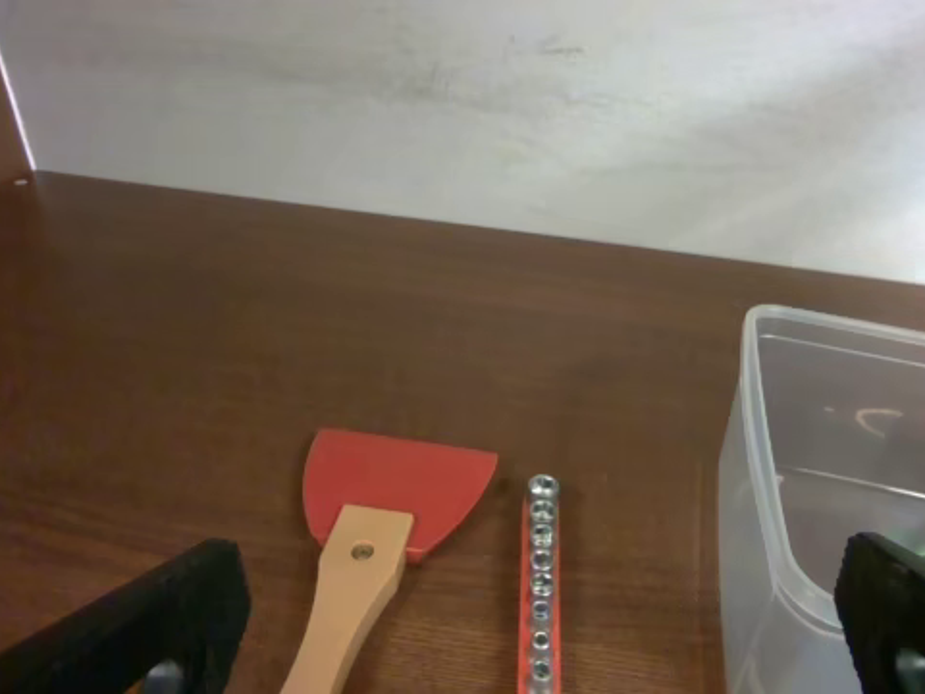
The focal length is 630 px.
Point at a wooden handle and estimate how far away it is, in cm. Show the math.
Location: (363, 552)
Edges: (316, 594), (378, 613)
Size in the image = √((378 − 316)² + (613 − 594)²) = 65 px
Real size ≈ 2.7 cm
Distance = focal length × real size ÷ size in the image = 630 × 2.7 ÷ 65 = 26.2 cm
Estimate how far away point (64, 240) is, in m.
0.512
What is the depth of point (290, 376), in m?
0.395
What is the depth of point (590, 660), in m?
0.259
